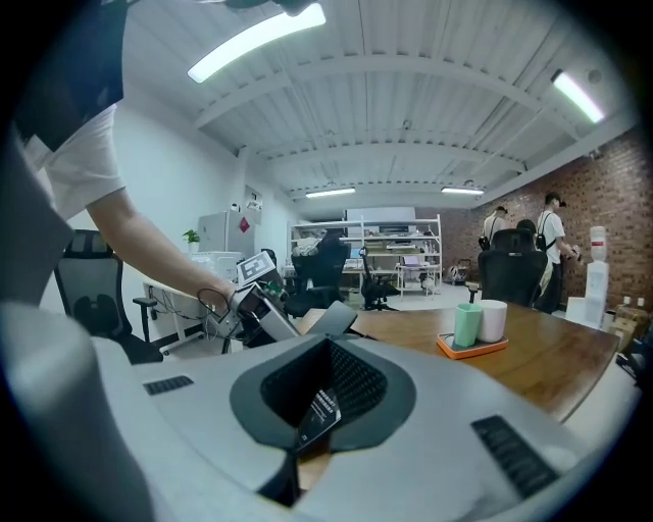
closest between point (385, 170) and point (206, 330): point (206, 330)
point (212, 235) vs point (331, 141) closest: point (212, 235)
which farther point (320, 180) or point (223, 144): point (320, 180)
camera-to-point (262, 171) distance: 8.2 ft
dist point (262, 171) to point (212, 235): 5.6 ft
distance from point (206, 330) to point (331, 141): 10.6 ft
